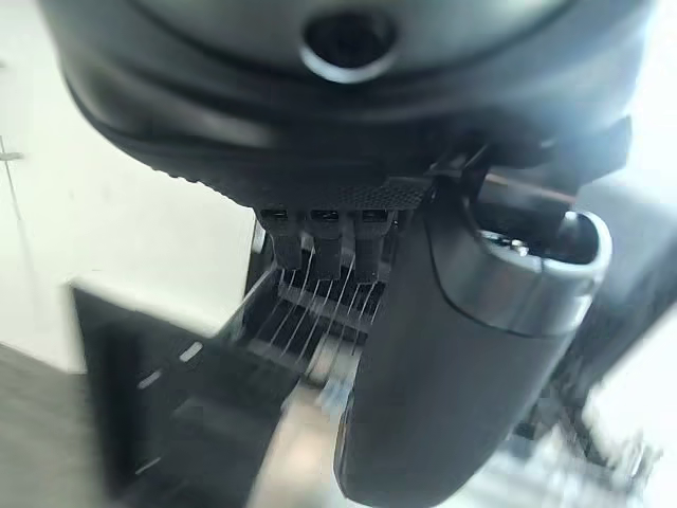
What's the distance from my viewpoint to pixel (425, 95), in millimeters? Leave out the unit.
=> 45
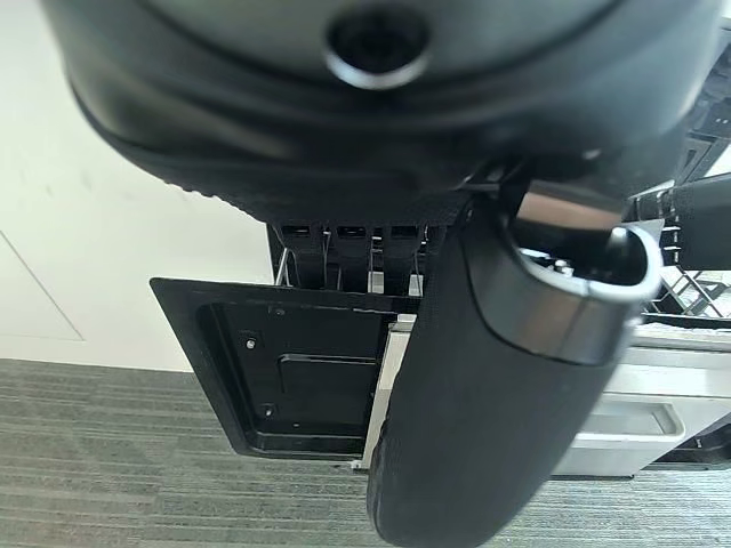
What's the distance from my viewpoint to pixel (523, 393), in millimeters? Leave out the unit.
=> 63
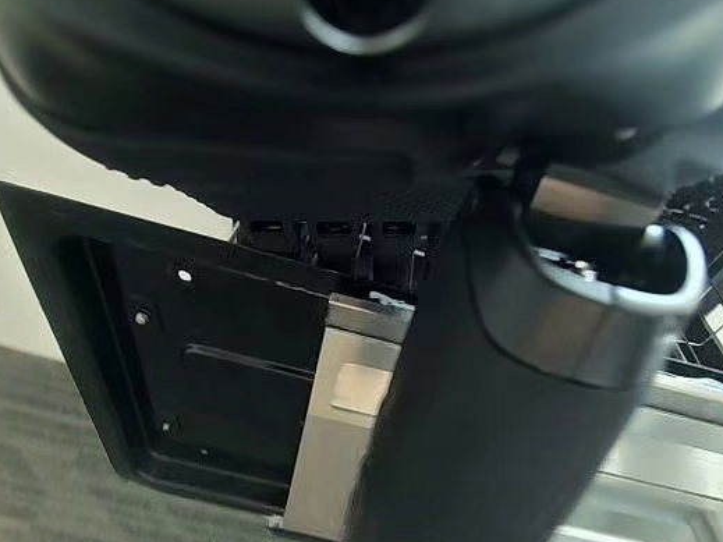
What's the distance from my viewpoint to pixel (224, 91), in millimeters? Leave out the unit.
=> 50
